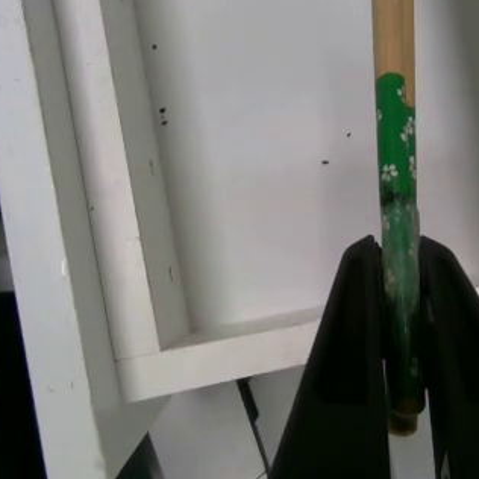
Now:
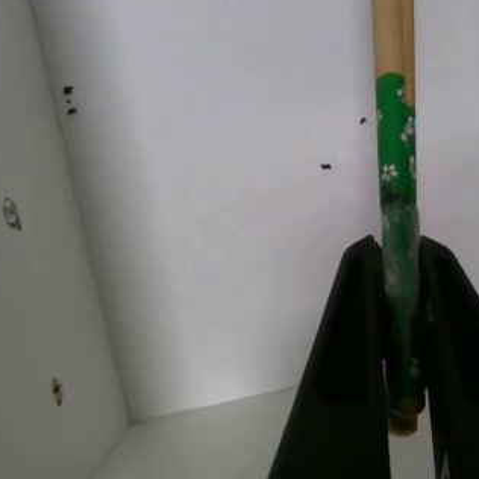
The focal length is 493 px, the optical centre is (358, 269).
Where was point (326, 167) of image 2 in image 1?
[325, 163]
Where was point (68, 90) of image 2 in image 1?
[163, 110]
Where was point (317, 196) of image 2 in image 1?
[319, 180]
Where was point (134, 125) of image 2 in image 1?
[202, 133]
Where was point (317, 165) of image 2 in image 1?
[320, 162]
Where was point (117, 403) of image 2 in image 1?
[185, 312]
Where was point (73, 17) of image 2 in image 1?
[168, 68]
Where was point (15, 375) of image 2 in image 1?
[160, 247]
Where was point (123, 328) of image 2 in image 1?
[188, 265]
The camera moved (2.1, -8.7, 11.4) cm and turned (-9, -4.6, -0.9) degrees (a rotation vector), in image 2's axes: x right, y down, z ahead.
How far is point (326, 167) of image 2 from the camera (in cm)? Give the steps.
Match in image 1: (325, 163)
Lens distortion: small
With the camera's turn undone = (325, 163) rotated by (9, 4.6, 0.9) degrees = (366, 78)
Parallax in y = 78 − 167 = -89 px
Pixels from centre = 78 − 269 = -191 px
Depth = (focal length × move down − pixels from centre × move ahead) / parallax = (493 × (-8.7) − (-191) × 11.4) / (-89) = (-4289.1 − (-2177.4)) / (-89) = -2111.7 / (-89) = 23.7 cm
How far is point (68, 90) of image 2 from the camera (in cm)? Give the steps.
Match in image 1: (163, 110)
Lens distortion: small
With the camera's turn undone = (163, 110) rotated by (9, 4.6, 0.9) degrees = (200, 22)
Parallax in x = 200 − 68 = 132 px
Pixels from centre = 200 − 358 = -158 px
Depth = (focal length × move right − pixels from centre × move ahead) / parallax = (493 × 2.1 − (-158) × 11.4) / 132 = (1035.3 − (-1801.2)) / 132 = 2836.5 / 132 = 21.5 cm
